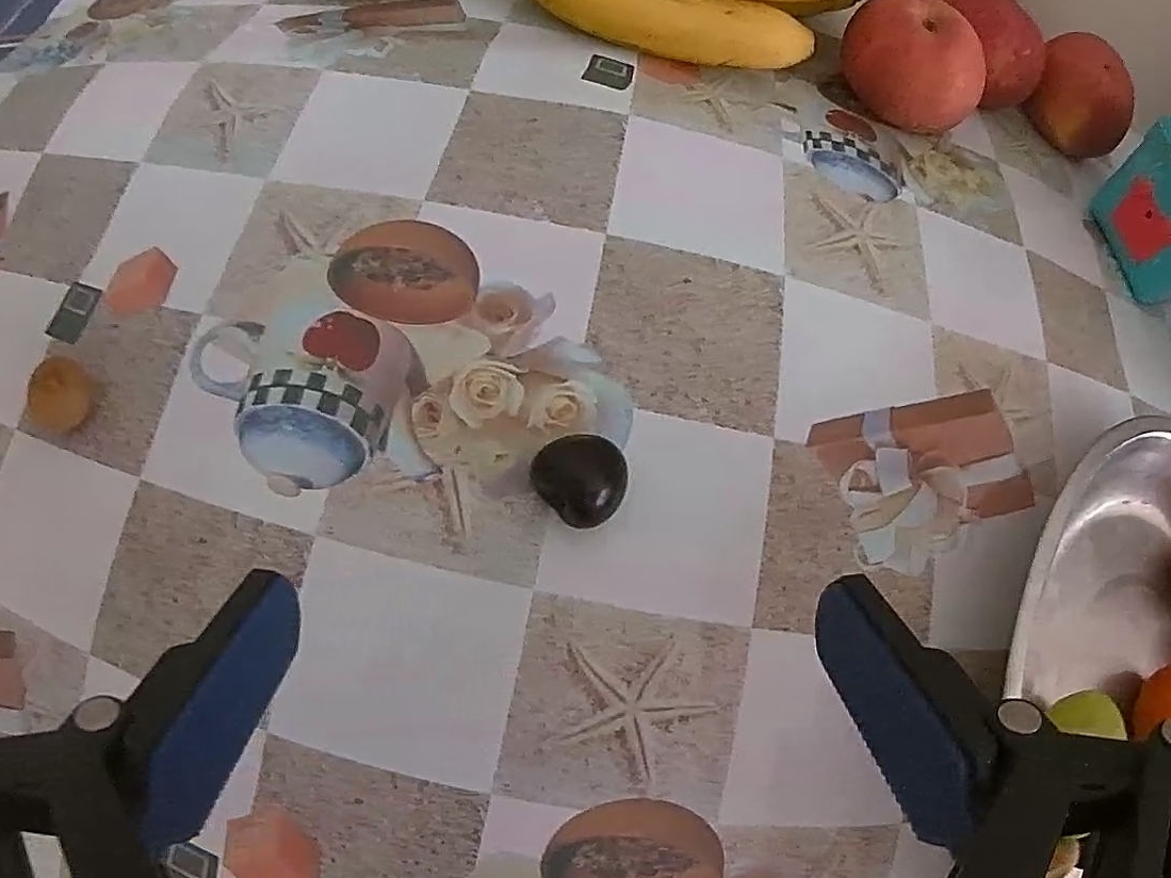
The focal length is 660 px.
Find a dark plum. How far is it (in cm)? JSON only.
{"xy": [581, 481], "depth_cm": 17.7}
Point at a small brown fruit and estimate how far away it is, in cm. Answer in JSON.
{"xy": [59, 392], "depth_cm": 17.3}
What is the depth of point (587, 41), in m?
0.28
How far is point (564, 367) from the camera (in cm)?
21.0
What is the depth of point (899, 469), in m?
0.20
